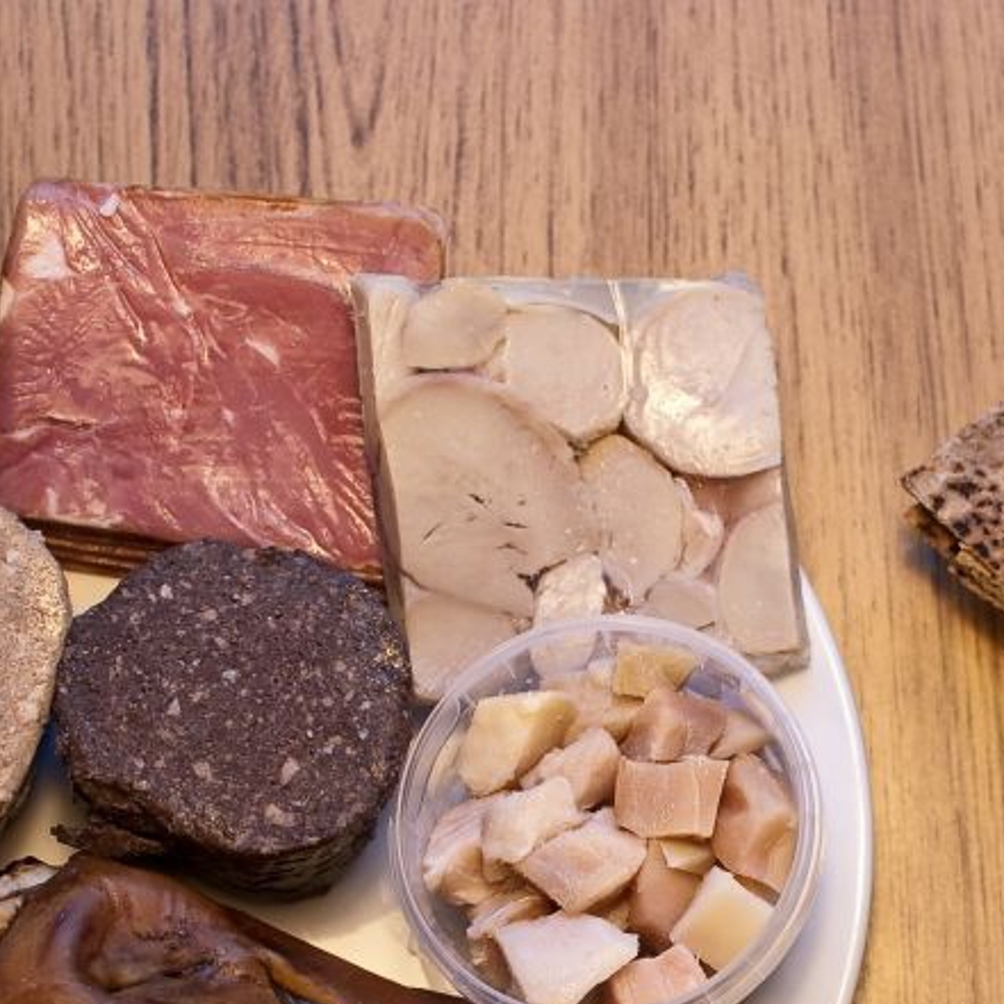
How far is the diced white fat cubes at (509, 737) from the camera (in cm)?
55.3
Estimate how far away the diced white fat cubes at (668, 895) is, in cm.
54.7
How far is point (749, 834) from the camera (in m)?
0.55
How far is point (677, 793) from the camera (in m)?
0.54
